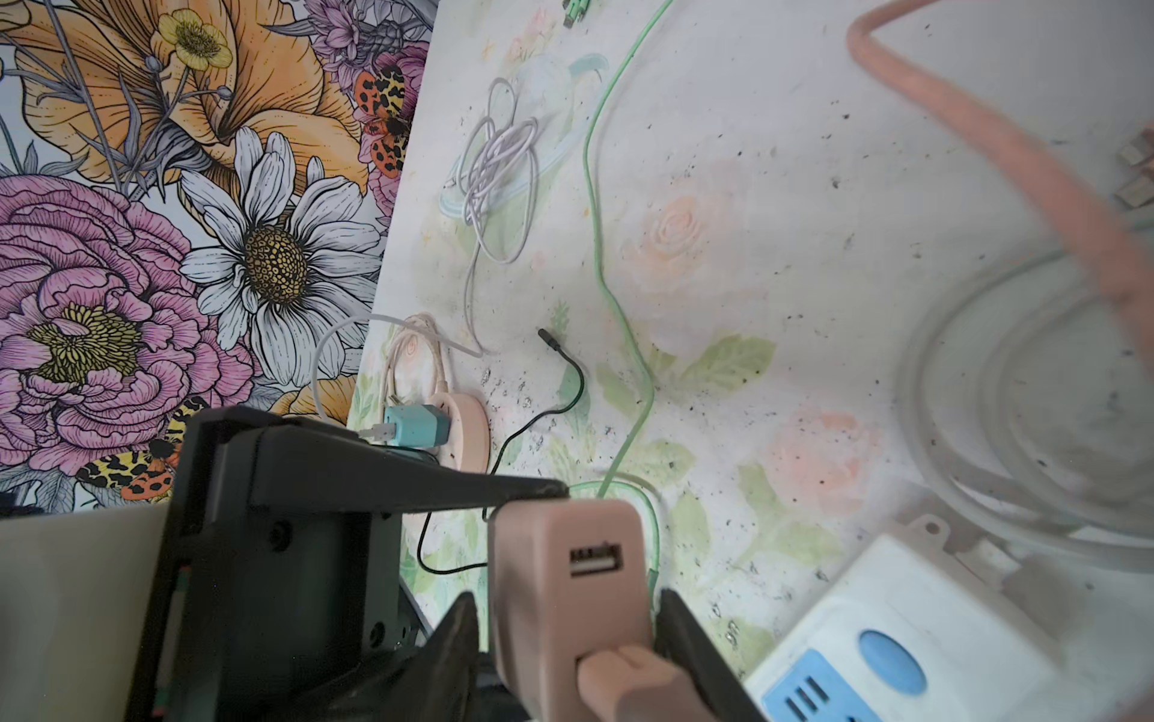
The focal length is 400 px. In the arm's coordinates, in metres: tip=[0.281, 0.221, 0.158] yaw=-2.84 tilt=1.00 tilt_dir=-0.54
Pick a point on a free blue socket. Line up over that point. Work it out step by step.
Free blue socket: at (806, 694)
Where the gripper would land: (560, 613)
Offset right in the picture ≈ 0.012 m
Offset up in the picture ≈ -0.048 m
Picture right, in the arm's axes = (cos(yaw), sin(yaw)) = (cos(-2.84), sin(-2.84)) = (-0.955, -0.297)
Picture up, in the arm's axes = (-sin(yaw), cos(yaw)) = (0.297, -0.955)
Move = offset right * picture right + offset up * picture up = 0.012 * (-0.955, -0.297) + (-0.048) * (0.297, -0.955) = (-0.026, 0.042) m
Goal = tip + move = (0.281, 0.221) + (-0.026, 0.042) = (0.255, 0.263) m
Length of the move = sqrt((-0.026)^2 + 0.042^2) = 0.049 m
Already lined up (within 0.02 m)? 0.049 >= 0.02, so no
